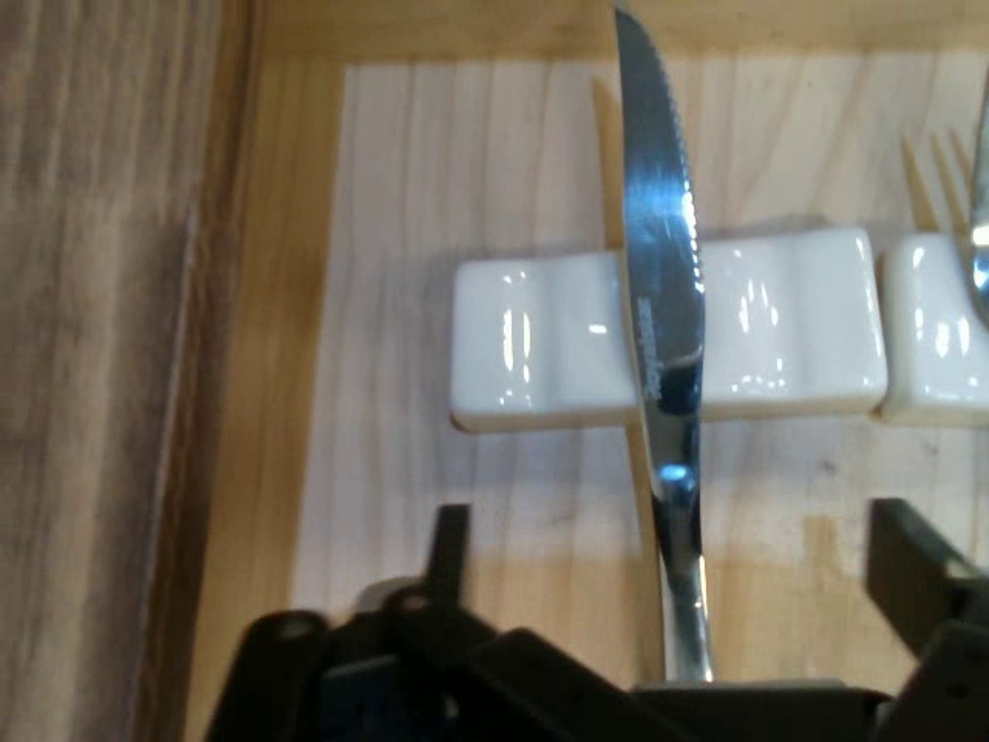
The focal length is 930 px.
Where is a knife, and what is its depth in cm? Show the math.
Pixel: (665, 285)
Edges: (632, 345), (703, 342)
Size in pixels = sqrt((703 - 632)^2 + (345 - 342)^2) = 71 px
True size: about 1.7 cm
Distance from the camera = focal length * true size / size in pixels = 930 * 1.7 / 71 = 22.3 cm
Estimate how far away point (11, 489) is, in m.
0.156
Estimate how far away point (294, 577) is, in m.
0.258
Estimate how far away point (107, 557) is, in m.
0.152
